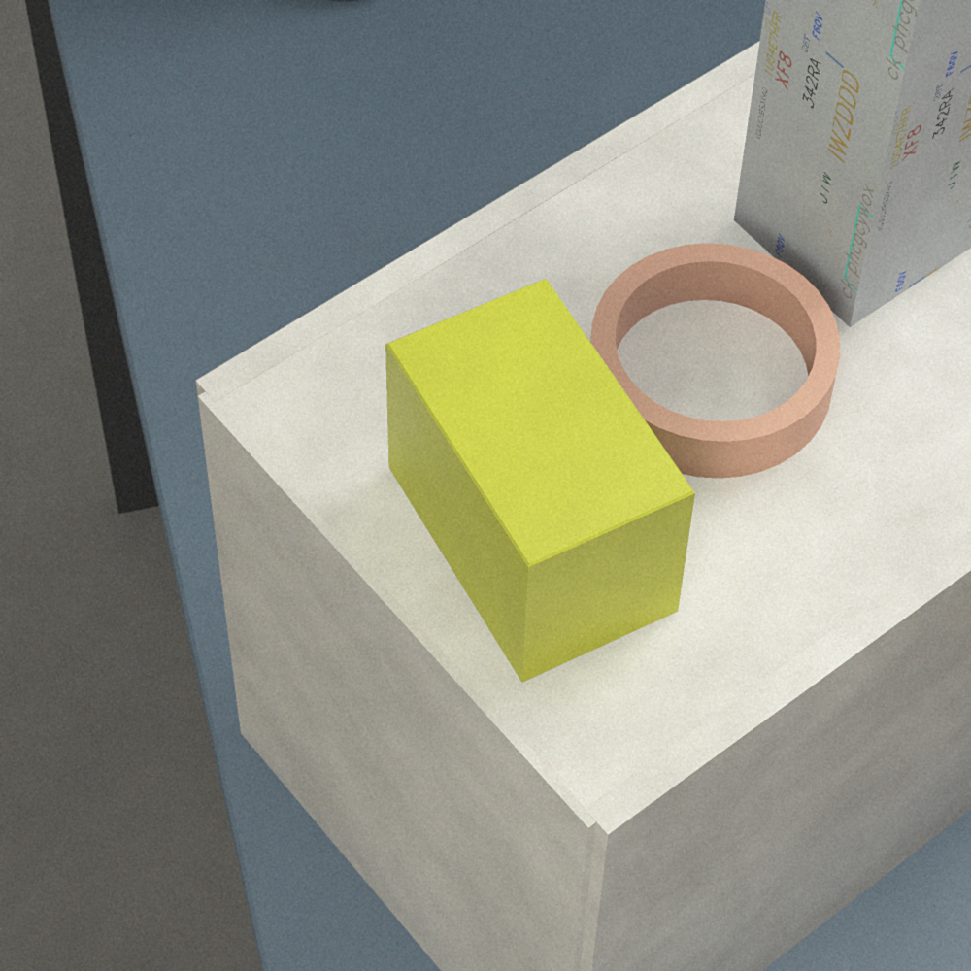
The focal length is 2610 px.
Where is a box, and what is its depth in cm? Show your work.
Location: (536, 478)
Edge pixels: (443, 321), (635, 630)
Size in pixels = √((635 - 443)² + (630 - 321)²) = 364 px
Actual size ≈ 13.1 cm
Distance from the camera = focal length · actual size / size in pixels = 2610 · 13.1 / 364 = 93.9 cm
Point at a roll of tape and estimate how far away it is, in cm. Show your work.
Location: (753, 291)
Edge pixels: (659, 251), (797, 451)
Size in pixels = √((797 - 659)² + (451 - 251)²) = 243 px
Actual size ≈ 9.7 cm
Distance from the camera = focal length · actual size / size in pixels = 2610 · 9.7 / 243 = 104.2 cm
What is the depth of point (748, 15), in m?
1.482
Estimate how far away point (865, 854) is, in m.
1.134
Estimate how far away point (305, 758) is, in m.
1.148
